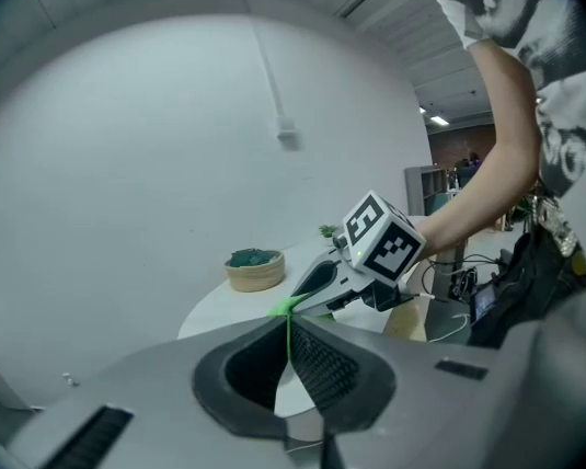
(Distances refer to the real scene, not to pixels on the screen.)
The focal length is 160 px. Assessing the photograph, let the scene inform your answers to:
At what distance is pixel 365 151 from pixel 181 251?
122.2 cm

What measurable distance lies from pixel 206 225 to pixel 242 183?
0.781 feet

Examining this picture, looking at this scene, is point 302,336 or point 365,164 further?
point 365,164

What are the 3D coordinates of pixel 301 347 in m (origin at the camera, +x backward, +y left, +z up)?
(-0.091, -0.006, -0.070)

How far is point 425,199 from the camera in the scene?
1.275 meters

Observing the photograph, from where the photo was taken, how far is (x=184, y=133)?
538 mm

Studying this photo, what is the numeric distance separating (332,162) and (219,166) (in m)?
0.611

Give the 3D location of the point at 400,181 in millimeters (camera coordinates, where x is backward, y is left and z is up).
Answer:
(-1252, -927, 452)

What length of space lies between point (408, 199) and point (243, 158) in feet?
4.687

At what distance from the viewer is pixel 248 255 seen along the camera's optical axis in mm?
527

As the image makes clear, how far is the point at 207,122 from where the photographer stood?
57.3 cm

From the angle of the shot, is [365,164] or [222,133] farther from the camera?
[365,164]

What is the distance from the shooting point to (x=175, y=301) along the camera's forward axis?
1.985 ft

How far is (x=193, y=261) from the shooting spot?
0.628m

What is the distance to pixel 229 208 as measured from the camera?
67.3 cm

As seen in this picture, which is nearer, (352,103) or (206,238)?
(206,238)

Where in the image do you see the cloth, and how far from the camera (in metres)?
[289, 307], 0.231 metres

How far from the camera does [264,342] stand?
7.9 centimetres
